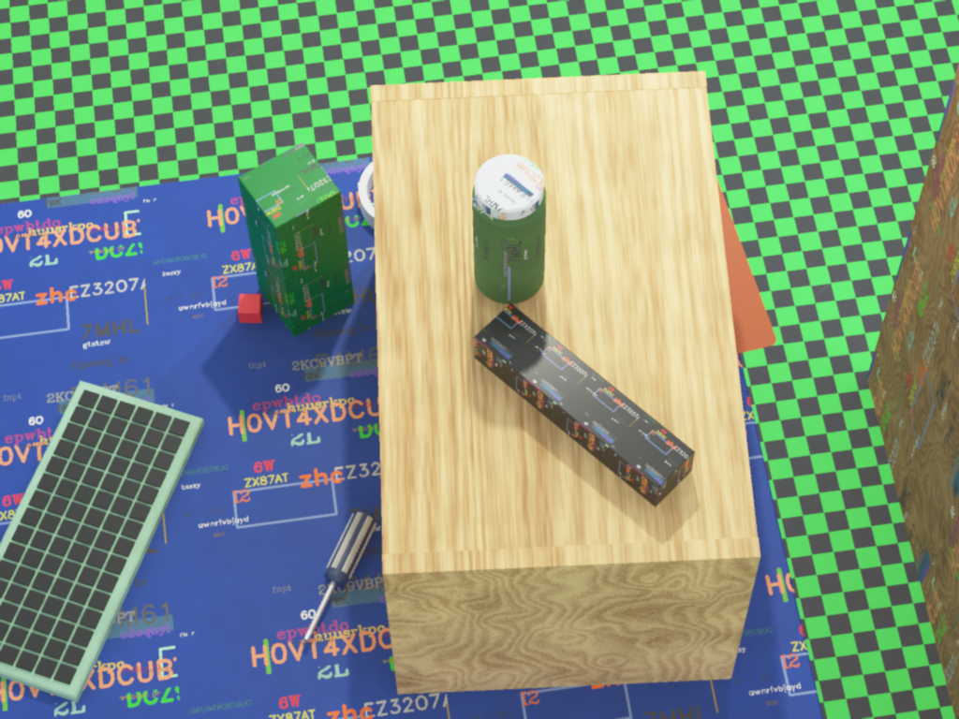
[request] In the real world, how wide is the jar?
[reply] Around 0.06 metres.
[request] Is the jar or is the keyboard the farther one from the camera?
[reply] The keyboard.
